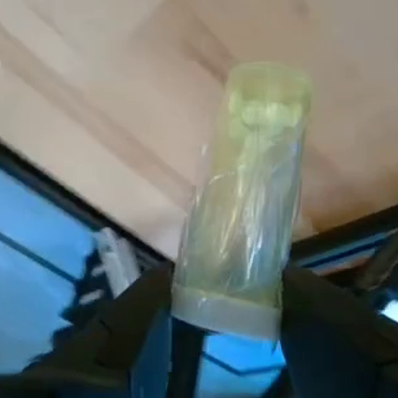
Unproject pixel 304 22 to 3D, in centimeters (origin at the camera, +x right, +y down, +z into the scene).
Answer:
(5.4, -9.0, 21.8)

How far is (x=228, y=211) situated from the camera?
0.11 m

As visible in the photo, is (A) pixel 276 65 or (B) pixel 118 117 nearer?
(A) pixel 276 65

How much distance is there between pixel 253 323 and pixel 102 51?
0.20 meters

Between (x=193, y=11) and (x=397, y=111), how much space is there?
0.422 feet

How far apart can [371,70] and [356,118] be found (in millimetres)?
32

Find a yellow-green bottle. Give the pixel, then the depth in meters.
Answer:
(242, 200), 0.113 meters

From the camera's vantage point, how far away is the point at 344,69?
233mm

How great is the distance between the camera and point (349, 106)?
0.818 ft

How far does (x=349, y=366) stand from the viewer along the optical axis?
0.07m

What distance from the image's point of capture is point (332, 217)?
32.1 centimetres

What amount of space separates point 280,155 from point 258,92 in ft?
0.06

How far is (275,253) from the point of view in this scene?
0.366ft

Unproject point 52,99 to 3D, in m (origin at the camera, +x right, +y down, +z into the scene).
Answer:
(-0.099, -0.067, 0.282)

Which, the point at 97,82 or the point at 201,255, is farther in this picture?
the point at 97,82

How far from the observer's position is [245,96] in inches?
4.70

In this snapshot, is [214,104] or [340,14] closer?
[340,14]

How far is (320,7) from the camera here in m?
0.21
